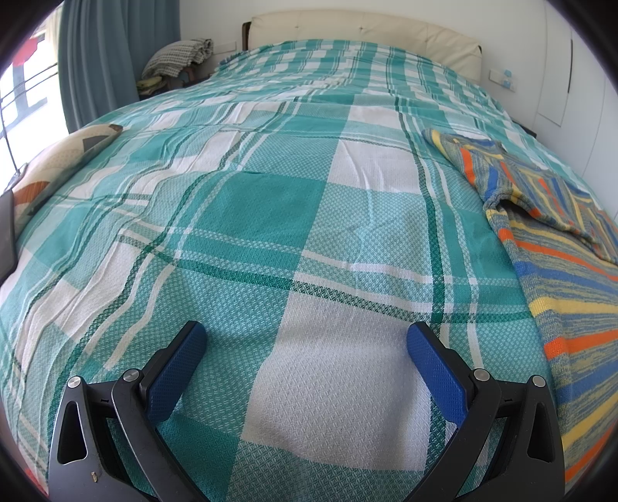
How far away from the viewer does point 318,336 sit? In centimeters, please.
about 9.7 centimeters

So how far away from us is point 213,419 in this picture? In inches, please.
about 2.9 inches

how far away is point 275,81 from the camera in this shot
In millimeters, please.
about 665 millimeters

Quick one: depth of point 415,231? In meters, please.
about 0.133 meters

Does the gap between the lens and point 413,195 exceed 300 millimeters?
no

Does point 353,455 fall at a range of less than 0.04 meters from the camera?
no

